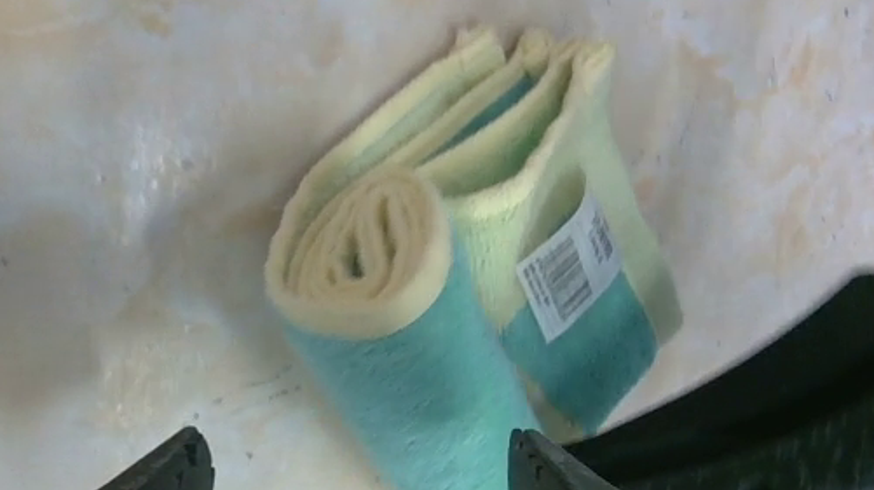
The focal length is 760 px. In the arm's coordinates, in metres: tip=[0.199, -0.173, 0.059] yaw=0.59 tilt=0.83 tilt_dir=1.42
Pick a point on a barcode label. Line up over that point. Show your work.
Barcode label: pixel (569, 271)
Spot straight below the gripper: (240, 381)
Gap right in the image ~ 0.095 m
Gap up in the image ~ 0.021 m
Image right, in the arm's axes = (cos(yaw), sin(yaw)) = (cos(0.59), sin(0.59)) = (0.831, 0.556)
Image up, in the arm's axes = (-sin(yaw), cos(yaw)) = (-0.556, 0.831)
Move = gap right * image right + gap up * image up = 0.095 * (0.831, 0.556) + 0.021 * (-0.556, 0.831) = (0.067, 0.070) m
Goal = tip + move = (0.199, -0.173) + (0.067, 0.070) = (0.266, -0.103) m
Distance to move = sqrt(0.067**2 + 0.070**2) = 0.097 m
Lined up before moving (within 0.02 m)? 0.097 >= 0.02, so no
